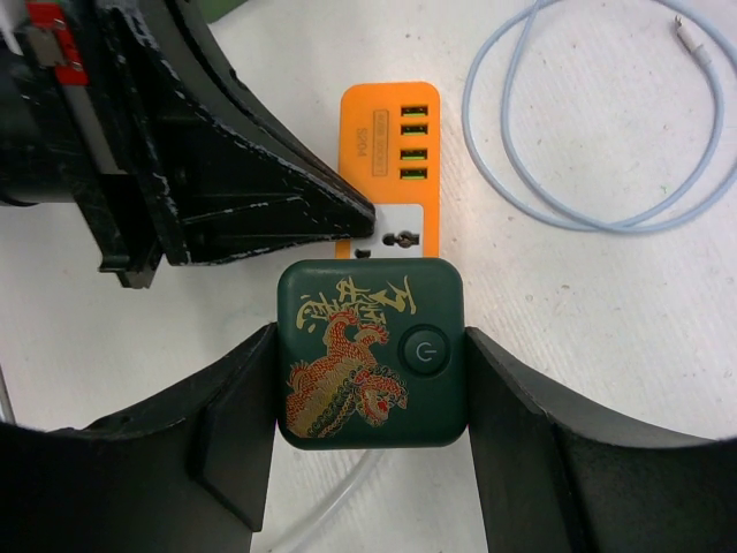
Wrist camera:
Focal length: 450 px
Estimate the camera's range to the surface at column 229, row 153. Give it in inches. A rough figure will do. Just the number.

6

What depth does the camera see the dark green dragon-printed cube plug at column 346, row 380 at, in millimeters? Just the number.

130

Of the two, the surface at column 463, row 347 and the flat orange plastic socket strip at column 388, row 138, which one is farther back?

flat orange plastic socket strip at column 388, row 138

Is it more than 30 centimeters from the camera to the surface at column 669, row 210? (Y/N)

N

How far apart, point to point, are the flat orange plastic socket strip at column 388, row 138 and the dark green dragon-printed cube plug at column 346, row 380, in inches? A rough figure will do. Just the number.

5

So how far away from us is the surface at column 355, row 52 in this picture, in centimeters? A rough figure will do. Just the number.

25

